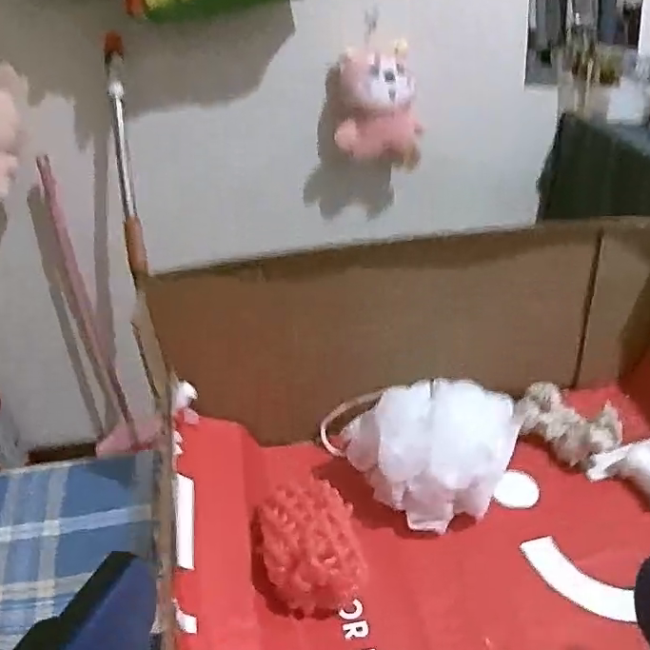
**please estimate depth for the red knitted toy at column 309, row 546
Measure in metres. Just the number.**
0.273

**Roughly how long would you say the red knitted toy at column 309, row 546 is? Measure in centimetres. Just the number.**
6.9

